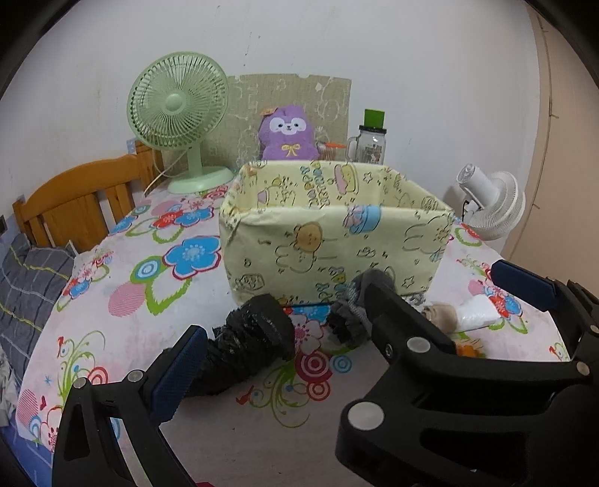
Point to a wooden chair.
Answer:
[75, 198]

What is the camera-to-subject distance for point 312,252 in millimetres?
170

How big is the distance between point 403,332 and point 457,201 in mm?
1005

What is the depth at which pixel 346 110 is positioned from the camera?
0.567 m

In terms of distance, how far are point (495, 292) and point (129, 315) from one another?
1.468 feet

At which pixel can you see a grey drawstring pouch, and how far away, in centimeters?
(348, 318), 16.4 centimeters

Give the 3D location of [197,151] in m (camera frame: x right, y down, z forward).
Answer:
(-0.252, -0.267, 0.471)

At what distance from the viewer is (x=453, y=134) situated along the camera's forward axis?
625mm

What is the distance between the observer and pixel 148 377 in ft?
0.208

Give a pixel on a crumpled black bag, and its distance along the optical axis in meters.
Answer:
[251,345], 0.144 meters

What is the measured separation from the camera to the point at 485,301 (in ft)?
0.621

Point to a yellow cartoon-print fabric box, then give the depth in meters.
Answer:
(262, 243), 0.159 meters

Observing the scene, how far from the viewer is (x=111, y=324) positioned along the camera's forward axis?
17.6 centimetres

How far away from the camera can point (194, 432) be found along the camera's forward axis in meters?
0.114

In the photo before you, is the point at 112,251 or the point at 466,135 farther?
the point at 466,135

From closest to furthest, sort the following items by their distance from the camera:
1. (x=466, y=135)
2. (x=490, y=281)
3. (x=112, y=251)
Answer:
(x=490, y=281)
(x=112, y=251)
(x=466, y=135)

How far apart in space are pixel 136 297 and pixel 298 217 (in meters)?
0.207

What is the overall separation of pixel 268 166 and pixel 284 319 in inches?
7.68

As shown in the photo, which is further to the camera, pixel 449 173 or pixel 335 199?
pixel 449 173

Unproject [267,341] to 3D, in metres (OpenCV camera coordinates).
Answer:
(-0.023, 0.053, 0.147)

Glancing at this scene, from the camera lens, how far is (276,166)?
0.270m
